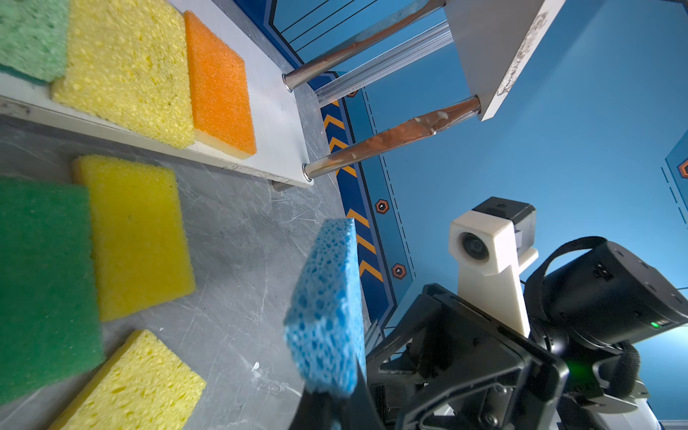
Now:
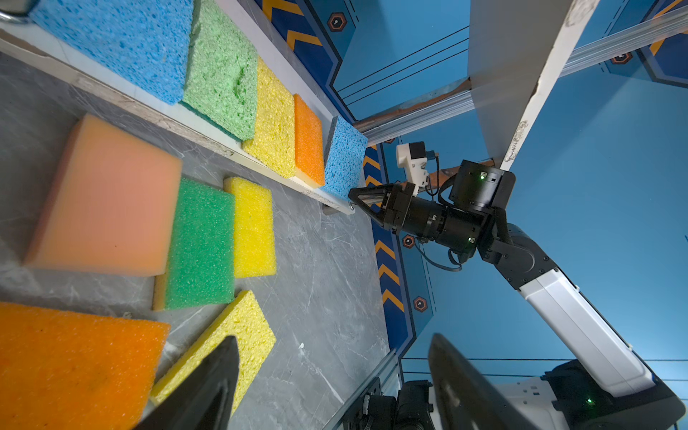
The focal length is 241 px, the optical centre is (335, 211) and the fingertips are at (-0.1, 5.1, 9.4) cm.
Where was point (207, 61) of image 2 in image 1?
out of view
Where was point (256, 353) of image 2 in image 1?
[167, 420]
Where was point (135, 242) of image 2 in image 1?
out of view
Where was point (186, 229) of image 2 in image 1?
out of view
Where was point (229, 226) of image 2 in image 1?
[78, 240]
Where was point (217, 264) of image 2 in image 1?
[52, 313]
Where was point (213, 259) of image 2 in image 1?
[40, 309]
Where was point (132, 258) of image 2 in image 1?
out of view
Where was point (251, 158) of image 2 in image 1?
[85, 117]
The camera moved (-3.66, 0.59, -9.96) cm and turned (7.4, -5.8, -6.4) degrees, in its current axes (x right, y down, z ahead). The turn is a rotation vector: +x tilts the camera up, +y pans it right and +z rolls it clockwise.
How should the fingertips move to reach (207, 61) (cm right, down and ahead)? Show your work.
Match in image 1: out of view, so can't triangulate
Estimated depth ~ 21.2 cm
Right of the camera ~ -11.2 cm
Down from the camera ~ -12.3 cm
From the fingertips = (right, down, depth) - fingertips = (-11.2, -12.3, 21.2) - (-0.1, 5.1, 9.4) = (-11.1, -17.4, 11.8) cm
If I closed now, would that point be between the fingertips? no
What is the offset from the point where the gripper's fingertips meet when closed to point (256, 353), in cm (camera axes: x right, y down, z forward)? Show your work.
Match in image 1: (167, 420)
Lens distortion: small
Corrected for the turn = (167, 420) rotated by (-7.4, 5.8, 6.4) degrees = (159, 442)
Parallax in x = 159 - 256 = -97 px
Pixels from centre = 159 - 335 = -176 px
Depth = (focal length * move right - pixels from centre * move ahead) / parallax = (241 * (-3.66) - (-176) * (-9.96)) / (-97) = (-882.06 - 1752.96) / (-97) = -2635.02 / (-97) = 27.2 cm
Right of the camera ~ -8.9 cm
Down from the camera ~ 15.1 cm
From the fingertips = (right, down, depth) - fingertips = (-8.9, 15.1, 27.2) - (-0.1, 5.1, 9.4) = (-8.8, 10.0, 17.8) cm
If I closed now, would that point be between the fingertips? no
